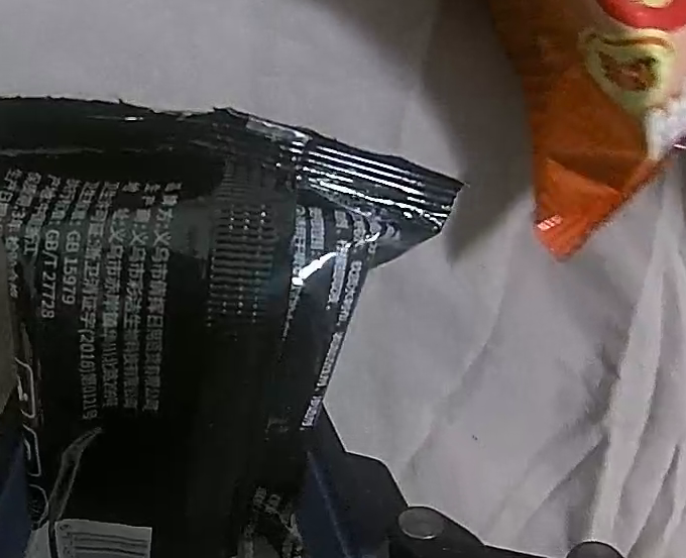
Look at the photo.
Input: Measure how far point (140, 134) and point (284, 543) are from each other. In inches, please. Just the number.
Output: 2.9
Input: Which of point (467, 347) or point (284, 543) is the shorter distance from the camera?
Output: point (284, 543)
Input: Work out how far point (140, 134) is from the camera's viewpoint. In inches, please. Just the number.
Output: 3.2
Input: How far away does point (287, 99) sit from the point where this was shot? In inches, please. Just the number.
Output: 4.7
